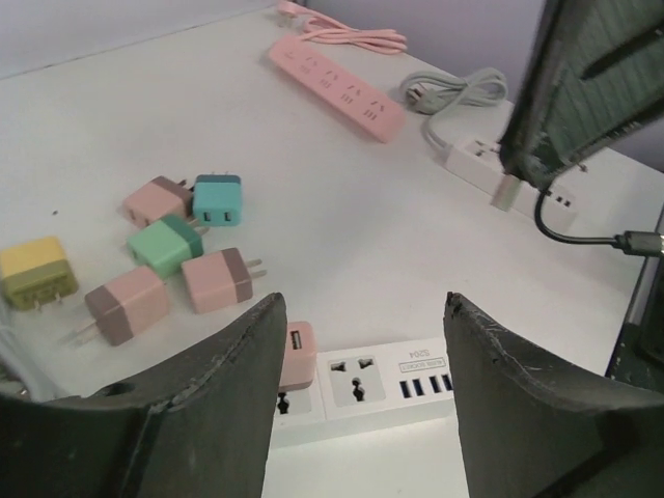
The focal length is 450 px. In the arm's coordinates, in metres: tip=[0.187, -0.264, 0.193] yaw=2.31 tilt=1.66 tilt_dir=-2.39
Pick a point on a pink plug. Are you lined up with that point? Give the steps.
Pink plug: at (301, 350)
Spot straight below the gripper: (318, 484)
Offset right in the picture: about -0.020 m
Offset up in the picture: about 0.048 m
Picture right, in the arm's axes = (cos(yaw), sin(yaw)) = (cos(2.31), sin(2.31)) = (-0.674, 0.739)
Picture up, in the arm's axes = (-sin(yaw), cos(yaw)) = (-0.739, -0.674)
Move = offset right * picture right + offset up * picture up = -0.020 * (-0.674, 0.739) + 0.048 * (-0.739, -0.674) = (-0.022, -0.047) m
Target = tip + move = (0.187, -0.264) + (-0.022, -0.047) = (0.165, -0.311) m
Length of the move = sqrt((-0.022)^2 + (-0.047)^2) = 0.052 m
Lined up (within 0.02 m)? 0.052 >= 0.02, so no
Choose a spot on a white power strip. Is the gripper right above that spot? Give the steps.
White power strip: at (381, 388)
Spot straight below the gripper: (318, 484)
Offset right in the picture: about 0.035 m
Offset up in the picture: about 0.052 m
Picture right, in the arm's axes = (cos(yaw), sin(yaw)) = (cos(2.31), sin(2.31)) = (-0.674, 0.739)
Picture up, in the arm's axes = (-sin(yaw), cos(yaw)) = (-0.739, -0.674)
Move = offset right * picture right + offset up * picture up = 0.035 * (-0.674, 0.739) + 0.052 * (-0.739, -0.674) = (-0.062, -0.009) m
Target = tip + move = (0.187, -0.264) + (-0.062, -0.009) = (0.125, -0.273) m
Length of the move = sqrt((-0.062)^2 + (-0.009)^2) = 0.063 m
Lined up (within 0.02 m)? 0.063 >= 0.02, so no
